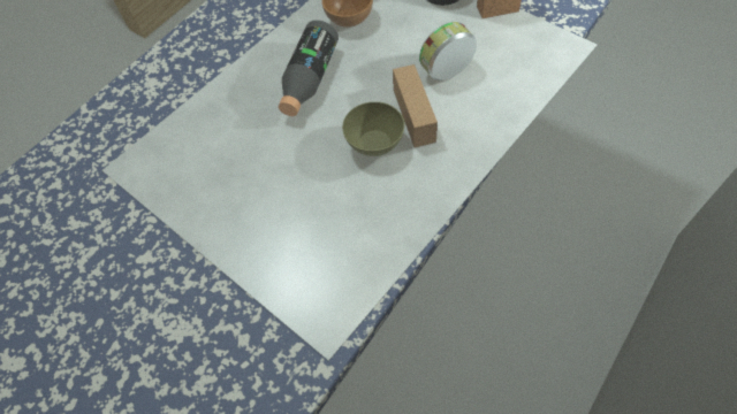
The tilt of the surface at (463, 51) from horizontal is 90°.
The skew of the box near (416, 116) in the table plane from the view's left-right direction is 76°.
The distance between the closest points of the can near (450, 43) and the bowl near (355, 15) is 131 millimetres.
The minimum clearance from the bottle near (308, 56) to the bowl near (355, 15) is 29 millimetres.
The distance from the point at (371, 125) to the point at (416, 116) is 78 millimetres.
